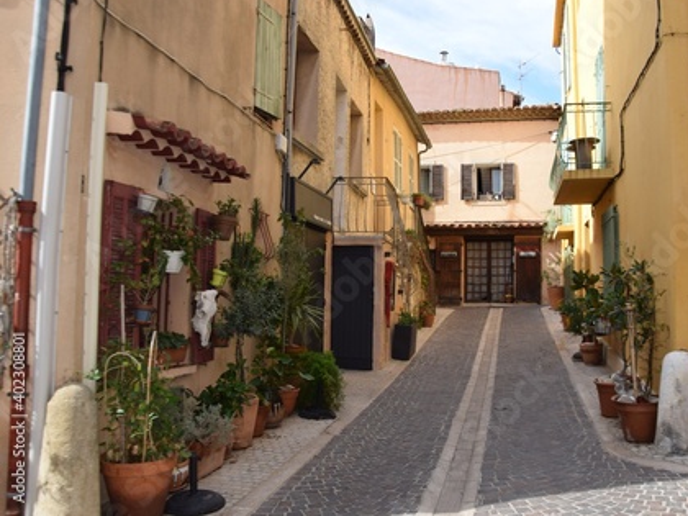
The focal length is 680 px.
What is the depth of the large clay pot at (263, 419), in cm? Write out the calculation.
Edge pixels: (264, 404), (258, 437)
Real size ≈ 36.4 cm
Apparent size = sqrt((264 - 258)^2 + (437 - 404)^2) = 34 px
Distance = focal length * real size / apparent size = 680 * 36.4 / 34 = 728.0 cm
